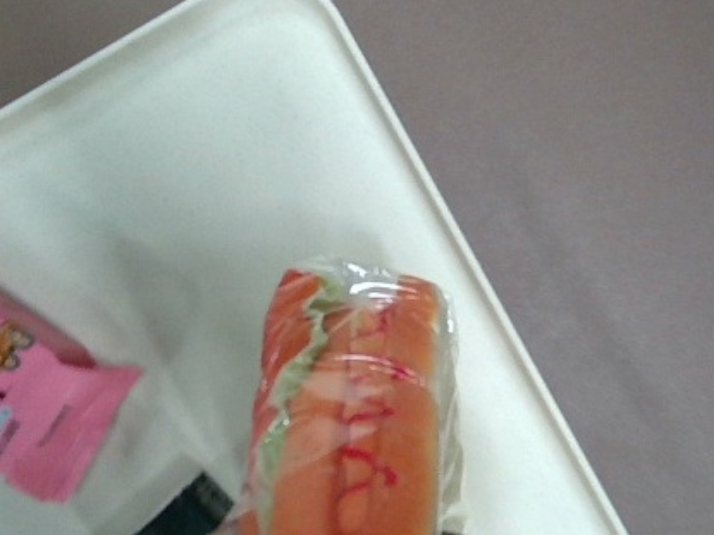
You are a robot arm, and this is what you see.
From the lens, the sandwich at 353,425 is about 123 mm away.
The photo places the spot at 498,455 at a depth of 255 mm.
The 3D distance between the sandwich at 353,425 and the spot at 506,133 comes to 168 mm.
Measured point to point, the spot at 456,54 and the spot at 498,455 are 158 mm apart.
